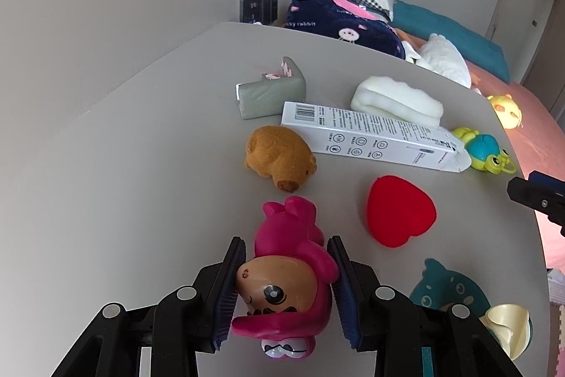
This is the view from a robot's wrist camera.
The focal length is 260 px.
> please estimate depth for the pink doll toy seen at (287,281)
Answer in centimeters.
Depth: 8.4 cm.
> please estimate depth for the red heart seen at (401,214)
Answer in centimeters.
Depth: 13.9 cm.
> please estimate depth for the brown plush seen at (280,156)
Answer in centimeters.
Depth: 15.3 cm.
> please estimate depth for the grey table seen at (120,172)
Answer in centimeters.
Depth: 16.6 cm.
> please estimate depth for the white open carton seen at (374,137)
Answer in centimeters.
Depth: 17.6 cm.
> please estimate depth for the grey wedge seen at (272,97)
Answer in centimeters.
Depth: 19.6 cm.
